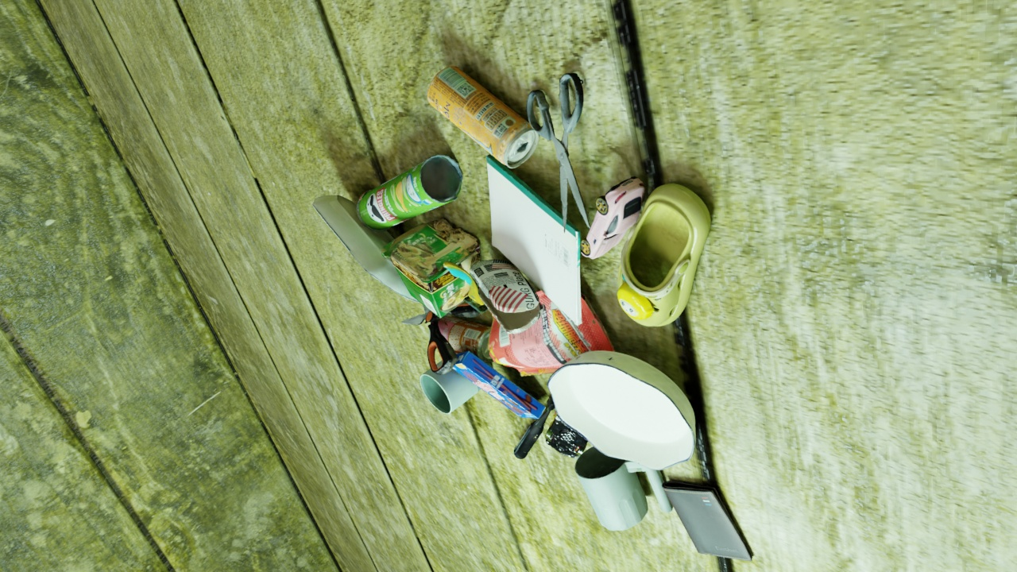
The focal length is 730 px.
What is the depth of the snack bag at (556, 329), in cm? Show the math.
Edges: (487, 347), (613, 347)
Physical size across the view ≈ 17.7 cm
Size in the image = 613 − 487 = 126 px
Distance = focal length × physical size / size in the image = 730 × 17.7 / 126 = 102.5 cm
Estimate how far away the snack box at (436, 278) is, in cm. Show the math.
Edges: (411, 229), (460, 304)
Physical size across the view ≈ 13.9 cm
Size in the image = √((460 − 411)² + (304 − 229)²) = 90 px
Distance = focal length × physical size / size in the image = 730 × 13.9 / 90 = 112.7 cm
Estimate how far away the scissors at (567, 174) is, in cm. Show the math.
Edges: (559, 85), (566, 228)
Physical size across the view ≈ 16.1 cm
Size in the image = √((566 − 559)² + (228 − 85)²) = 143 px
Distance = focal length × physical size / size in the image = 730 × 16.1 / 143 = 82.2 cm
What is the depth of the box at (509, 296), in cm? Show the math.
Edges: (482, 260), (529, 327)
Physical size across the view ≈ 11.3 cm
Size in the image = √((529 − 482)² + (327 − 260)²) = 82 px
Distance = focal length × physical size / size in the image = 730 × 11.3 / 82 = 100.6 cm
